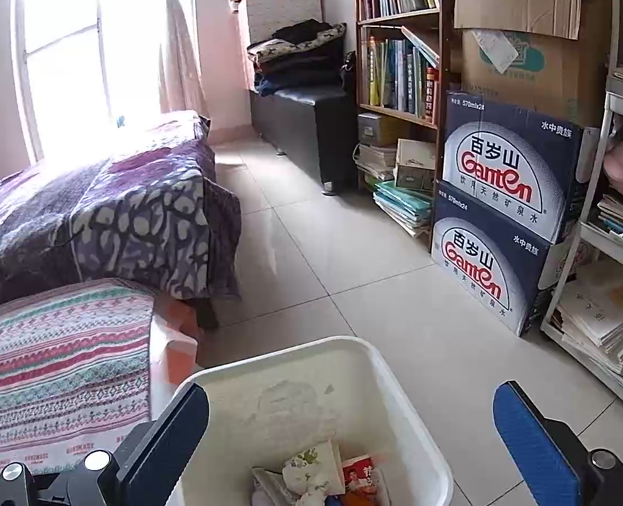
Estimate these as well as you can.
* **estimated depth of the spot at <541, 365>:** 59 centimetres.
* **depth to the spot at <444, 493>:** 21 centimetres.
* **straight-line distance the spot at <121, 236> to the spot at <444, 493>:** 62 centimetres.
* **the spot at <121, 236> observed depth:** 58 centimetres.
